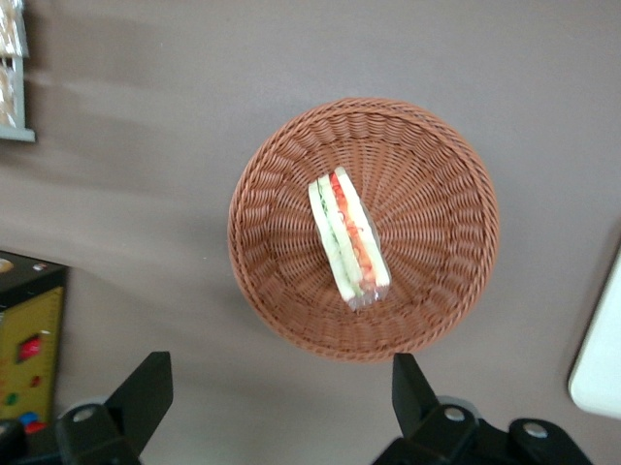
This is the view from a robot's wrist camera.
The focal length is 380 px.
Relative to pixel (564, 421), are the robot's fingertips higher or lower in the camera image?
Higher
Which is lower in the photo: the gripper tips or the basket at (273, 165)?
The gripper tips
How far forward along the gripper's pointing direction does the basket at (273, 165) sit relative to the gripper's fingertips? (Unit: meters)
About 0.267 m
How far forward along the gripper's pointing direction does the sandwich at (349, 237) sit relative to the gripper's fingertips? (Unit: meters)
About 0.211 m
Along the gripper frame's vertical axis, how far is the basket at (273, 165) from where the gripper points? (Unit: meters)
Up 0.089 m
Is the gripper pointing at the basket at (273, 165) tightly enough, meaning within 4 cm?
No
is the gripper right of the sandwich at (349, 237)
No
